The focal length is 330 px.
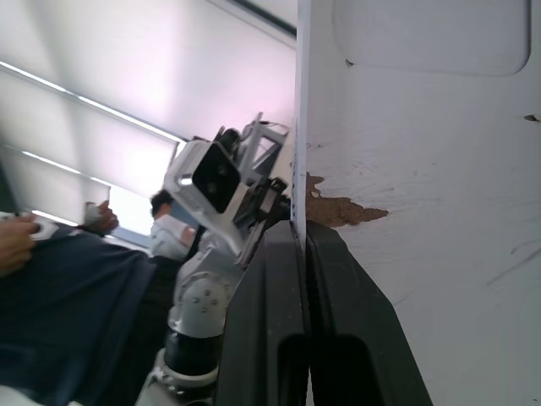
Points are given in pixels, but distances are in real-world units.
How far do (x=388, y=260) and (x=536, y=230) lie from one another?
6.2 centimetres

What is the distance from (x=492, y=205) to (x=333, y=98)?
0.07 m

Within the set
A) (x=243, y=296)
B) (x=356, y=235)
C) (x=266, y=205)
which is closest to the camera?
(x=243, y=296)

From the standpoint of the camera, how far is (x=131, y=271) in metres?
0.98

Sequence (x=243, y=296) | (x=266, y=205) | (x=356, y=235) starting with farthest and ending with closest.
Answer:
1. (x=266, y=205)
2. (x=356, y=235)
3. (x=243, y=296)

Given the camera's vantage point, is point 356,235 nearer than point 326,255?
No

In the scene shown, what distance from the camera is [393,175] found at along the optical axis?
0.398 ft

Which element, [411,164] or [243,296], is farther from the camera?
[411,164]

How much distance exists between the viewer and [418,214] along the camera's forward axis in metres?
0.12

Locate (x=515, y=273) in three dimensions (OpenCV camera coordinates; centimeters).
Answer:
(9.2, 2.6, 12.2)

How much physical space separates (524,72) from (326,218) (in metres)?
0.11

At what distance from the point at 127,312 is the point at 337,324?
3.237 feet

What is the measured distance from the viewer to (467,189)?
0.12 meters

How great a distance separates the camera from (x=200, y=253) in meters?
0.31

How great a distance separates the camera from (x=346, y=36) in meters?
0.13

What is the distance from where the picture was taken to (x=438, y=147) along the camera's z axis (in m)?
0.13

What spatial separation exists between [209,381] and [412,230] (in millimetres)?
263

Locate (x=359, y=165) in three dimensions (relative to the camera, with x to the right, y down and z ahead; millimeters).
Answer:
(34, -13, 120)

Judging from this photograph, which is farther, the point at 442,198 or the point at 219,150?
the point at 219,150

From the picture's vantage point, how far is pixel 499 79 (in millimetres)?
139

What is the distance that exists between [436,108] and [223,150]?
143 mm

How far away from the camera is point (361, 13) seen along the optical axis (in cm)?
13.3

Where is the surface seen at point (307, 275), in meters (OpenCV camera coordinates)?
(0.009, 0.016, 0.076)
